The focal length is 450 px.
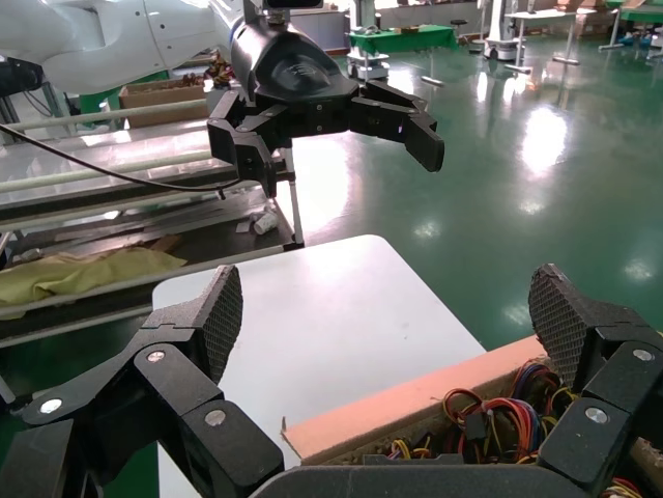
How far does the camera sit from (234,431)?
78 mm

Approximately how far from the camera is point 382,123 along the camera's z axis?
346mm

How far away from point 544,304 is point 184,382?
0.347 ft

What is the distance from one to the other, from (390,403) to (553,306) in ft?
1.017

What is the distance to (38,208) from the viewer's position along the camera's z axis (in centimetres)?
116.1

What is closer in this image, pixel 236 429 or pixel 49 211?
pixel 236 429

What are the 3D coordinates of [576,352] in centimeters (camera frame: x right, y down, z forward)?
(6.3, 2.7, 11.2)

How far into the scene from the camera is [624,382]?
84 millimetres

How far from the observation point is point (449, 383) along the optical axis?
0.422 metres

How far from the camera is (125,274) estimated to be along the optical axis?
134.1 cm

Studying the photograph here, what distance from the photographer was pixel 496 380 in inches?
16.52

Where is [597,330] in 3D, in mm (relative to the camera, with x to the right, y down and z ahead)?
(64, 20, 105)

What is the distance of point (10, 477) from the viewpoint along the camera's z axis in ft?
0.235

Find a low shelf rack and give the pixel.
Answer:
[97, 238]

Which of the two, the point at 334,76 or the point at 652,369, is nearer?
the point at 652,369

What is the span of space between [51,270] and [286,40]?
4.031 ft

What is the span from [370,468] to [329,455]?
1.108 feet

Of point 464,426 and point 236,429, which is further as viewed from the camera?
point 464,426
